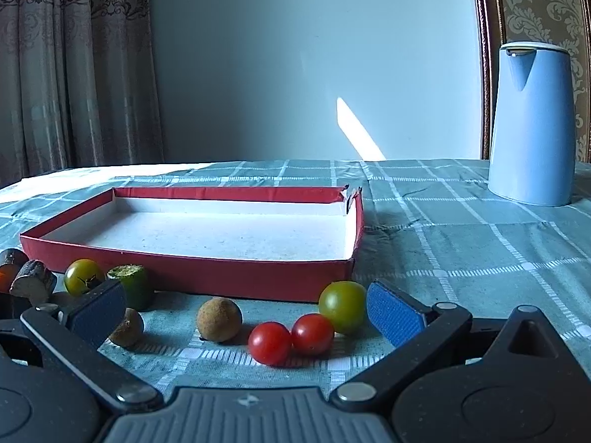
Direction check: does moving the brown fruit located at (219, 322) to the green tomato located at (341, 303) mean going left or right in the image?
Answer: Right.
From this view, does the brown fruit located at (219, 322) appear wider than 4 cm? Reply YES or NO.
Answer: NO.
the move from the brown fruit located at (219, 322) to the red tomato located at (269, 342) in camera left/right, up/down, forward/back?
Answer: 3.0 cm to the right, then 0.4 cm down, then 2.4 cm back.
